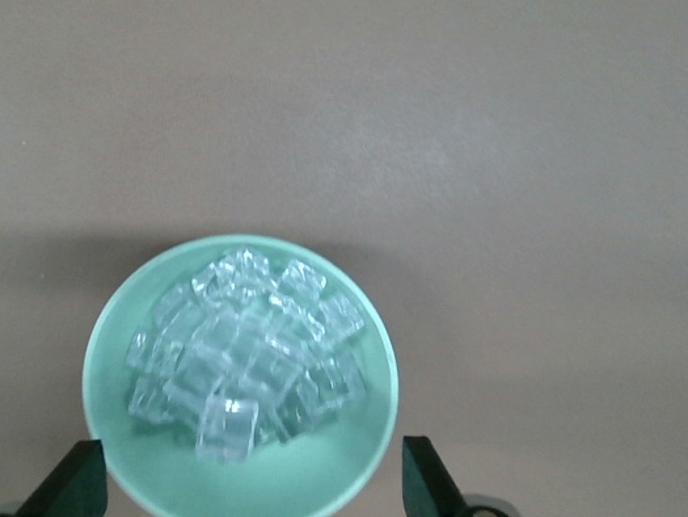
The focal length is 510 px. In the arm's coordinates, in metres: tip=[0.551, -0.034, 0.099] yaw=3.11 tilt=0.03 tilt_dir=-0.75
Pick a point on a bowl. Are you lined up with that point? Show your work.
Bowl: pixel (258, 505)
Spot straight below the gripper: (266, 374)
Gap right in the image ≈ -0.004 m
Gap up in the image ≈ -0.058 m
Image right, in the arm's axes = (cos(yaw), sin(yaw)) = (cos(3.11), sin(3.11)) = (-1.000, 0.032)
Image up, in the arm's axes = (-sin(yaw), cos(yaw)) = (-0.032, -1.000)
Move = gap right × image right + gap up × image up = -0.004 × (-1.000, 0.032) + (-0.058) × (-0.032, -1.000) = (0.006, 0.058) m
New position = tip + move = (0.551, -0.034) + (0.006, 0.058) = (0.557, 0.024) m
Length of the move = √(0.006² + 0.058²) = 0.058 m
Lined up (within 0.02 m)? 0.058 ≥ 0.02, so no
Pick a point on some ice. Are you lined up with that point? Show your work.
Ice: pixel (245, 353)
Spot straight below the gripper: (266, 374)
Gap right in the image ≈ -0.009 m
Gap up in the image ≈ 0.010 m
Image right, in the arm's axes = (cos(yaw), sin(yaw)) = (cos(3.11), sin(3.11)) = (-1.000, 0.032)
Image up, in the arm's axes = (-sin(yaw), cos(yaw)) = (-0.032, -1.000)
Move = gap right × image right + gap up × image up = -0.009 × (-1.000, 0.032) + 0.010 × (-0.032, -1.000) = (0.009, -0.010) m
New position = tip + move = (0.551, -0.034) + (0.009, -0.010) = (0.560, -0.044) m
Length of the move = √(0.009² + (-0.010)²) = 0.013 m
Lined up (within 0.02 m)? 0.013 < 0.02, so yes
